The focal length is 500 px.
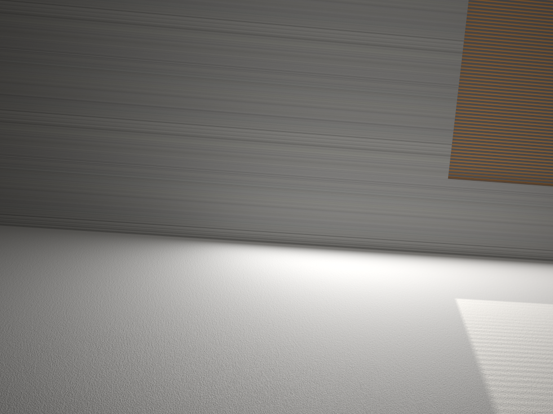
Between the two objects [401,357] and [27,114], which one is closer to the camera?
[401,357]

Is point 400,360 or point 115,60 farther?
point 115,60

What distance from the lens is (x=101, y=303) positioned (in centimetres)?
281

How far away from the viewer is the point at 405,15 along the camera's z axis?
399 centimetres

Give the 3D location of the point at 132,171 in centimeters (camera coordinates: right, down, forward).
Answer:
(-121, -30, 416)

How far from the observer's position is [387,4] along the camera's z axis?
3970 millimetres

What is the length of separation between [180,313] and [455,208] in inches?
105

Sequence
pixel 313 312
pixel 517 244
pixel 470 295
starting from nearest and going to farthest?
1. pixel 313 312
2. pixel 470 295
3. pixel 517 244

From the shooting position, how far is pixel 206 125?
4.11 metres

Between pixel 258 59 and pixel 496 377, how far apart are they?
2850 mm

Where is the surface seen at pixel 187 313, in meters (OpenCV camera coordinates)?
(-0.48, 0.58, 2.77)

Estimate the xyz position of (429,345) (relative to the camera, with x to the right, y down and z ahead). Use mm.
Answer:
(782, 706, 2610)

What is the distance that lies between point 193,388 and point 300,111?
261 centimetres

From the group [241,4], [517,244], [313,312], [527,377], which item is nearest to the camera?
[527,377]

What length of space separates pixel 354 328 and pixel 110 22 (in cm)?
301

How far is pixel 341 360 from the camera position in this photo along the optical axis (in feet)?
7.82

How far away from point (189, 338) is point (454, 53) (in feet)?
10.3

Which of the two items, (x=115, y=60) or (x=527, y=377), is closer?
(x=527, y=377)

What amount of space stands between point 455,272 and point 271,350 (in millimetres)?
2025

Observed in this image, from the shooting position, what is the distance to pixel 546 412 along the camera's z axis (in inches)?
82.3

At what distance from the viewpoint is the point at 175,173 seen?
4179 millimetres

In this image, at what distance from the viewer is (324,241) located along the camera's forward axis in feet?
14.2

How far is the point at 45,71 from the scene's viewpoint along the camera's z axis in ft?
13.1
